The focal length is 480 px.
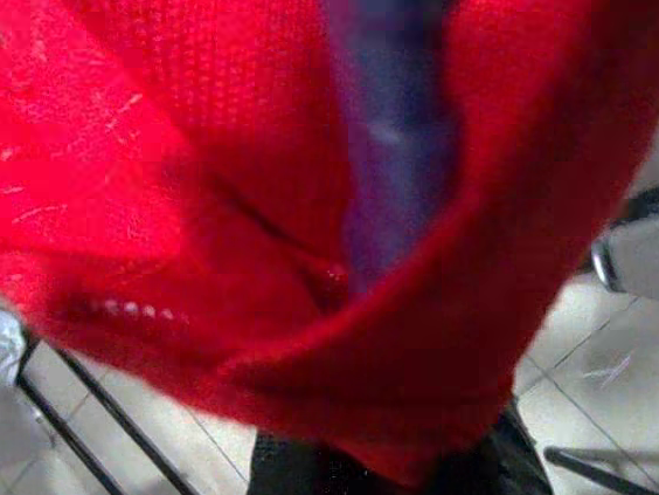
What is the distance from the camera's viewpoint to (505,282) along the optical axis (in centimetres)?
6.4

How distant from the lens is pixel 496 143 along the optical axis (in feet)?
0.200

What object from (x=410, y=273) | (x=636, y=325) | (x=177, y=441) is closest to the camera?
(x=410, y=273)

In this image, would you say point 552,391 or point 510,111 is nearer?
point 510,111

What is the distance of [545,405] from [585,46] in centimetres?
76.9

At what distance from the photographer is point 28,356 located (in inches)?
37.83

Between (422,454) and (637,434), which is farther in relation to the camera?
(637,434)

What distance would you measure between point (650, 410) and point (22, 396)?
45.11 inches

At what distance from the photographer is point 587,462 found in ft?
2.322

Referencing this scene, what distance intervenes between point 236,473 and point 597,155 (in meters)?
0.928

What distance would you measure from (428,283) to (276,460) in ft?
0.104

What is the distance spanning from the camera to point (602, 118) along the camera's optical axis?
6.2 centimetres

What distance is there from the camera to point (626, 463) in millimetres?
696

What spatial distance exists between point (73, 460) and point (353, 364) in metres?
1.105

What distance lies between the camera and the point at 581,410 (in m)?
0.705

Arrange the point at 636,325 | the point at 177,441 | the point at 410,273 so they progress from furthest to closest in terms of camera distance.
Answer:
the point at 177,441
the point at 636,325
the point at 410,273

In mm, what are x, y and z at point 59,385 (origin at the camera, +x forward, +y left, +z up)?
(937, 546, -278)

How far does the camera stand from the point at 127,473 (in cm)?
91.1

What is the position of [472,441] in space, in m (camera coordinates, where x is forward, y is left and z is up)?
(0.063, -0.019, -0.026)

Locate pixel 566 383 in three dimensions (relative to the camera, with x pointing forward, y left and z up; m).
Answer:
(0.707, -0.361, -0.207)

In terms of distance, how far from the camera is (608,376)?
693mm

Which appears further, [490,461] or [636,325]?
[636,325]
